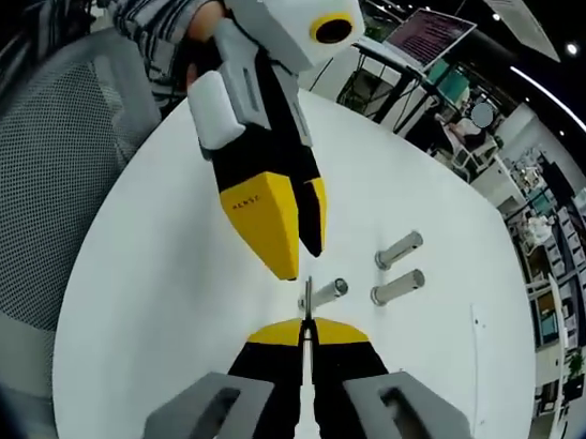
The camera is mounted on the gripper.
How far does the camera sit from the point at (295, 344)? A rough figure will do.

3 inches

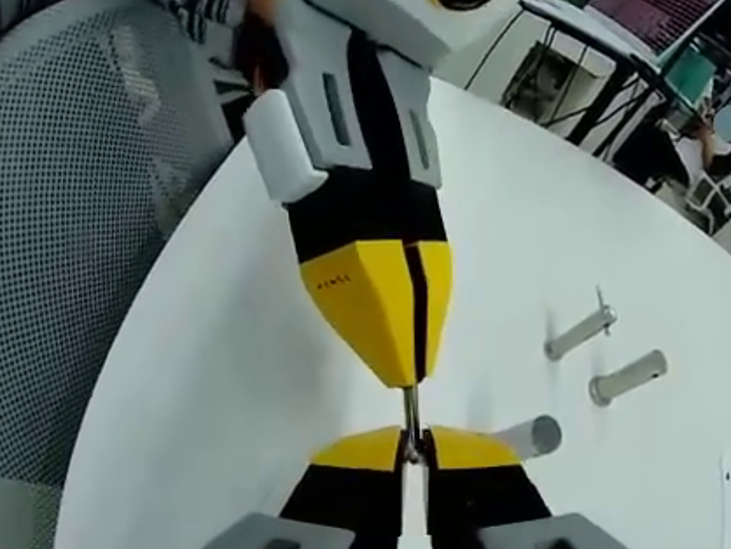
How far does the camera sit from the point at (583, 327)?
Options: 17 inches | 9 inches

9 inches

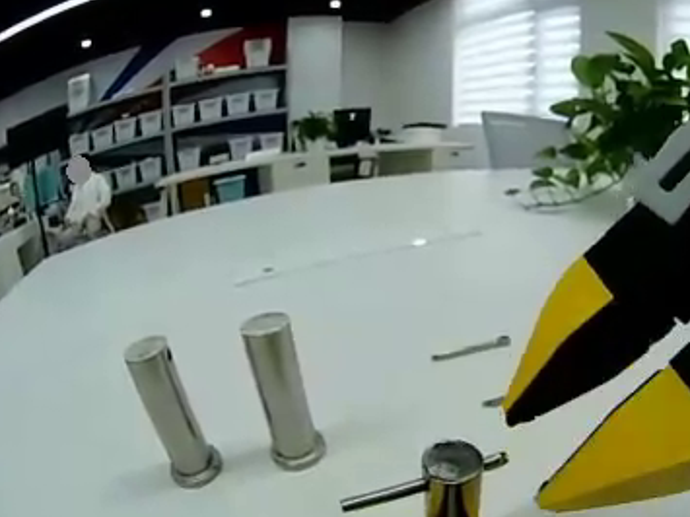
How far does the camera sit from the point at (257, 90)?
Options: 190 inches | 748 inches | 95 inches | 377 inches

190 inches

